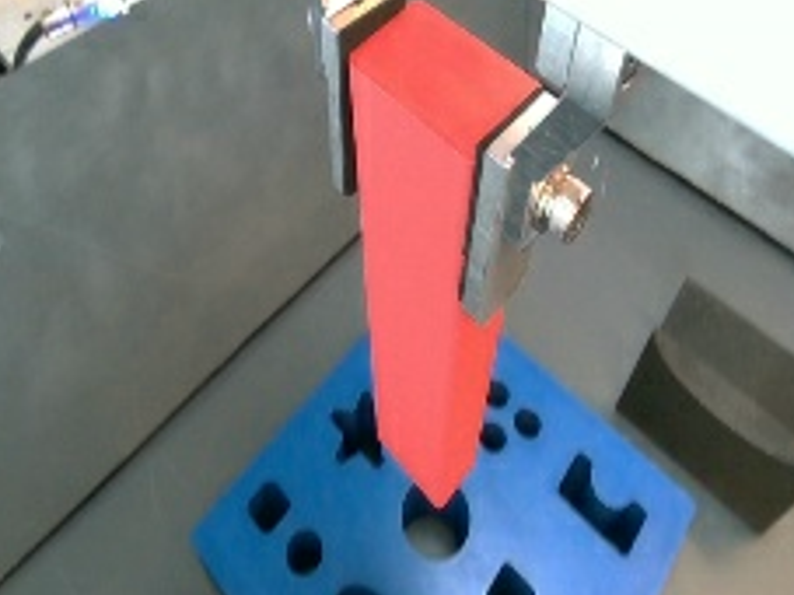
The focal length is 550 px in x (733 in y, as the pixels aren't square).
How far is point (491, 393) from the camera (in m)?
0.402
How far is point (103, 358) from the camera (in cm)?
39.6
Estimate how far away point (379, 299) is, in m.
0.182
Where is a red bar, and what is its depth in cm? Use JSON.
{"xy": [428, 92], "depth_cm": 12.7}
